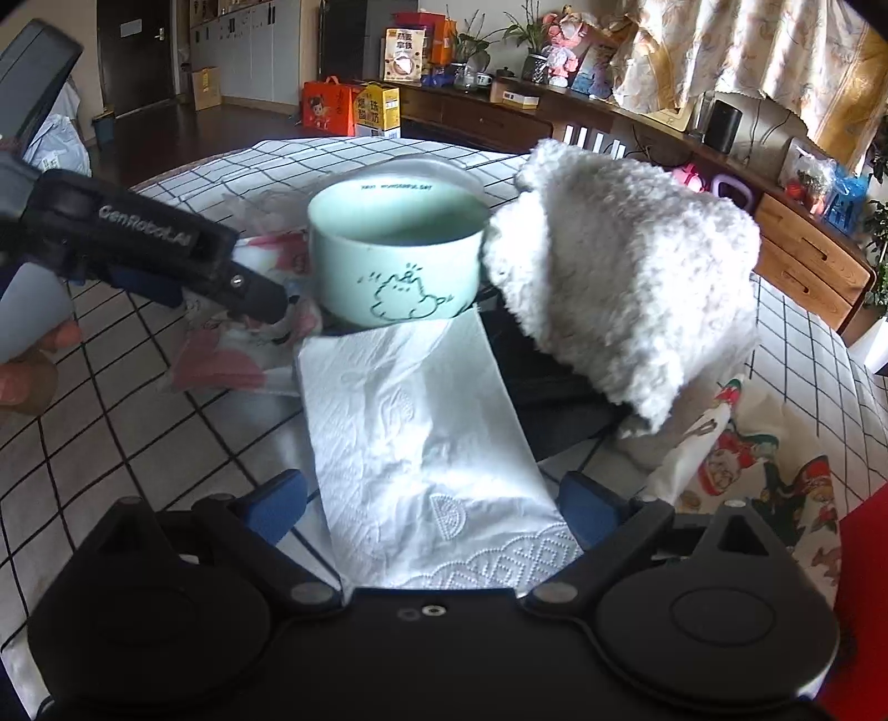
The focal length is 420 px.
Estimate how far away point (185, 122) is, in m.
2.541
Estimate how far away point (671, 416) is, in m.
0.180
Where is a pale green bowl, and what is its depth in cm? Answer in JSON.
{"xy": [394, 261], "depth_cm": 15.4}
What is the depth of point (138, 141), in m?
2.313
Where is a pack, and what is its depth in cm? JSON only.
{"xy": [239, 344], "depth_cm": 17.1}
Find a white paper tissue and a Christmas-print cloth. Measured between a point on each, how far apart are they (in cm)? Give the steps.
White paper tissue: at (417, 444), depth ≈ 15.8 cm
Christmas-print cloth: at (761, 472), depth ≈ 15.3 cm
Gap in the image plane ≈ 16.9 cm
Depth gap = 15.8 − 15.3 = 0.5 cm
Distance = √(gap in the image plane² + depth gap²) = √(16.9² + 0.5²) = 16.9 cm
